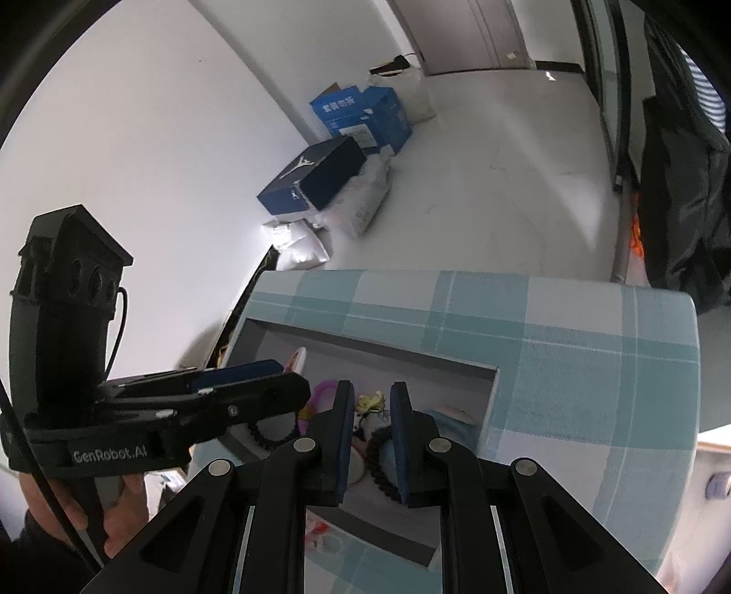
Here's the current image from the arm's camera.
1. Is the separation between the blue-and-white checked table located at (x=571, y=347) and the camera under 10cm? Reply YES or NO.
NO
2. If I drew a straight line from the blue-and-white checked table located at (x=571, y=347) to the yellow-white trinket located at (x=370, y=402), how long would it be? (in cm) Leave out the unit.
13
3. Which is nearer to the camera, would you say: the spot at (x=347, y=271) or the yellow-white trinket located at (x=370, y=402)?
yellow-white trinket located at (x=370, y=402)
